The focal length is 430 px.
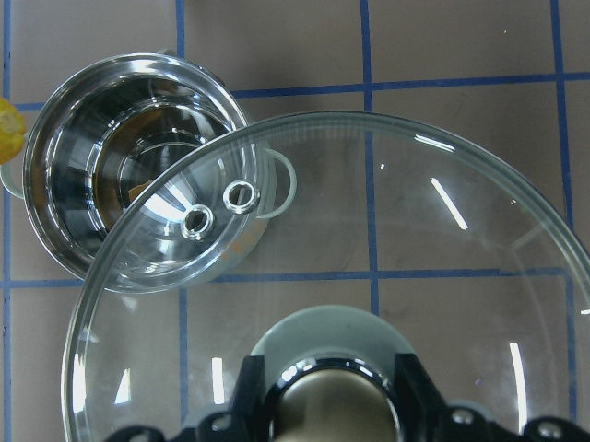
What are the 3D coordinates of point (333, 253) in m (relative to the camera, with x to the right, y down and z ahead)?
(0.040, 0.044, 0.523)

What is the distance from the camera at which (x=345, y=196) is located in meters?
0.523

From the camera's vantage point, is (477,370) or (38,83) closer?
(477,370)

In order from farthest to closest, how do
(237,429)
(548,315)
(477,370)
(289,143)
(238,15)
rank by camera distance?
(238,15)
(477,370)
(548,315)
(289,143)
(237,429)

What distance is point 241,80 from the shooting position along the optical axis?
0.545 m

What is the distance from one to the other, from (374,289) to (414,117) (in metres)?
0.219

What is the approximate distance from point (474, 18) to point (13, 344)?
0.724 metres

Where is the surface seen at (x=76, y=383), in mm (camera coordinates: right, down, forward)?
(-106, 78, 200)

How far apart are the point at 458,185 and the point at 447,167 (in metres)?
0.012

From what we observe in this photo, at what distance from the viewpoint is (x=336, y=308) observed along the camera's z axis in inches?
6.18

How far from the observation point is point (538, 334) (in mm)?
491

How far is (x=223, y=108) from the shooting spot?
41.6 centimetres

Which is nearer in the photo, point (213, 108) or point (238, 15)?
point (213, 108)

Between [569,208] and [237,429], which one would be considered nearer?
[237,429]

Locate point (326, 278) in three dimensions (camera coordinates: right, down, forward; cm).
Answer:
(3.2, 7.4, 52.1)

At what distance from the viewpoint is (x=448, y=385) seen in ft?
1.667

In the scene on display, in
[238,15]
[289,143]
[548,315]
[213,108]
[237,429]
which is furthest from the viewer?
[238,15]

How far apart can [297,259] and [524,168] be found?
0.974ft

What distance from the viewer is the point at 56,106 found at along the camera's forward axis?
16.74 inches

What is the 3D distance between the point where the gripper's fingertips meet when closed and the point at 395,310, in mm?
378

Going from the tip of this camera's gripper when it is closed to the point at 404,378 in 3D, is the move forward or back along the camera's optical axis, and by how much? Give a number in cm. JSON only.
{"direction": "back", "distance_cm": 2.2}

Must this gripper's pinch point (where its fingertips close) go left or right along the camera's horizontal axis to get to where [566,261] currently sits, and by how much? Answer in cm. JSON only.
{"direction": "right", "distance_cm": 10.7}

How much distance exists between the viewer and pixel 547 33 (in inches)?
20.44

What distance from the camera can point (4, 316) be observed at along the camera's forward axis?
0.558 meters

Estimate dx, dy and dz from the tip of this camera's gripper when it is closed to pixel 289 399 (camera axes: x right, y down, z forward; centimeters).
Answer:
(-1.4, -0.5, -2.9)

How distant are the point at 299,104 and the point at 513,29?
280 millimetres

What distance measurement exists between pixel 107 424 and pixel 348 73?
46.1cm
